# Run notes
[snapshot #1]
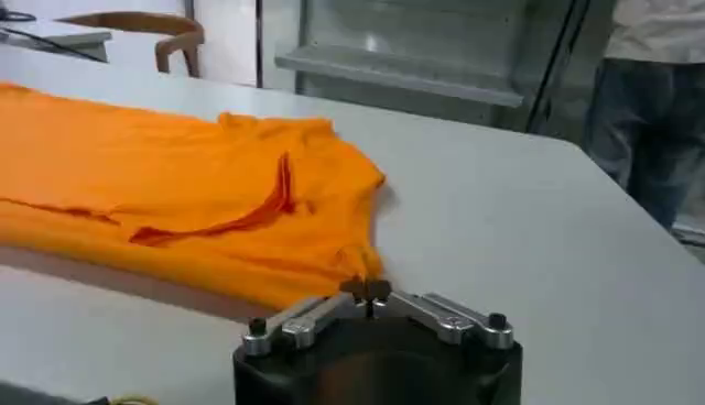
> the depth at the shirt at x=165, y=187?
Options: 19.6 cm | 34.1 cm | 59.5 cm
34.1 cm
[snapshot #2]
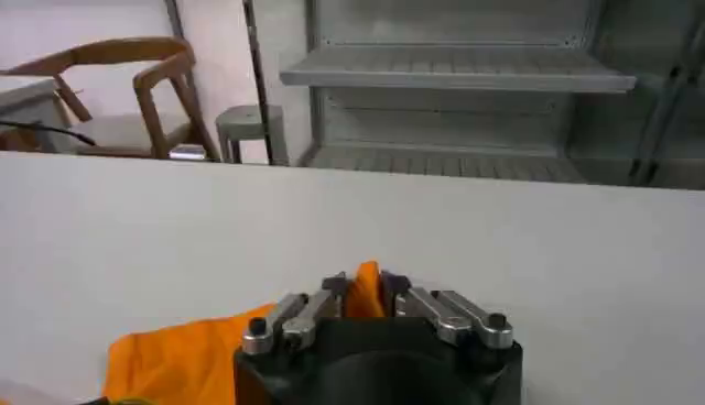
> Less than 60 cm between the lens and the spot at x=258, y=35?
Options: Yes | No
No
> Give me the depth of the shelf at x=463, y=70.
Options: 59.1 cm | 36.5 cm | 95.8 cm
95.8 cm
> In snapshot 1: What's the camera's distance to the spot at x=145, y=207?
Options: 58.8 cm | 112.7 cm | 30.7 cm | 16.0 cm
30.7 cm
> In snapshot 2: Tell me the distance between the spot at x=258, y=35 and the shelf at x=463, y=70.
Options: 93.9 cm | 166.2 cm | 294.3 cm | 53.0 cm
53.0 cm
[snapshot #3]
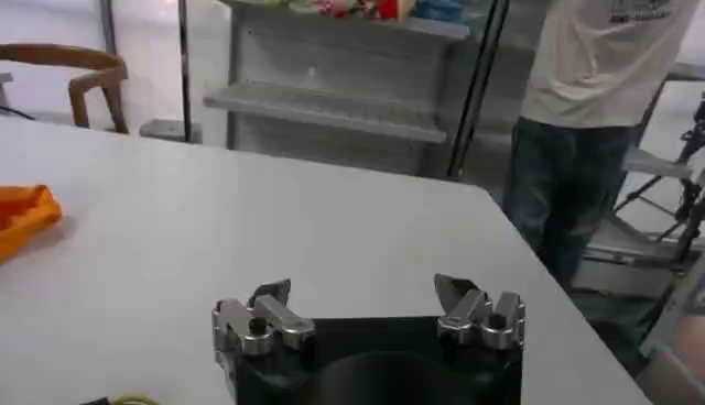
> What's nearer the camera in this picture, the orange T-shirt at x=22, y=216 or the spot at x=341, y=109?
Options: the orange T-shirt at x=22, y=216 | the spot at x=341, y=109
the orange T-shirt at x=22, y=216
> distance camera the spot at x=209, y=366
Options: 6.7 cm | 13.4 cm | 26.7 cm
26.7 cm
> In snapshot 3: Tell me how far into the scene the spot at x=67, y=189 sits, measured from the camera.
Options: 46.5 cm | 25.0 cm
46.5 cm
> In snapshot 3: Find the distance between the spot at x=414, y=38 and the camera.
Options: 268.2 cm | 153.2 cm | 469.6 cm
153.2 cm
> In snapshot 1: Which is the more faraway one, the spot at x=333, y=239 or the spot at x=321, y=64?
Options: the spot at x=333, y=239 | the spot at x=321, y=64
the spot at x=321, y=64
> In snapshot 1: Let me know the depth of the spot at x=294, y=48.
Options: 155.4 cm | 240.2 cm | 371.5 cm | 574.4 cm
155.4 cm
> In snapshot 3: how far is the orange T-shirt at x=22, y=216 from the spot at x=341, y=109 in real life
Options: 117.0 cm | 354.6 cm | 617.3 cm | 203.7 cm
117.0 cm
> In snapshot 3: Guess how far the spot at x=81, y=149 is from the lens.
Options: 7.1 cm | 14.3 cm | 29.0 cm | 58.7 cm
58.7 cm
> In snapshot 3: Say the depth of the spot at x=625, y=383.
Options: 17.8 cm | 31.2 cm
31.2 cm
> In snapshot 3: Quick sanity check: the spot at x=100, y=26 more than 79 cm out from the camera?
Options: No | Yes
Yes
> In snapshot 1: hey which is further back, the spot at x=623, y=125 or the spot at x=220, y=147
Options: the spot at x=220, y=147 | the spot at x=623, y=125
the spot at x=623, y=125
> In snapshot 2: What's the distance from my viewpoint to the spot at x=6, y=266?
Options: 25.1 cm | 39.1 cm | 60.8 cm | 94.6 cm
25.1 cm
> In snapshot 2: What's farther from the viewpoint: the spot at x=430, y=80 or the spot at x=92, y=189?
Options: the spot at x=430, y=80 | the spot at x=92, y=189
the spot at x=430, y=80
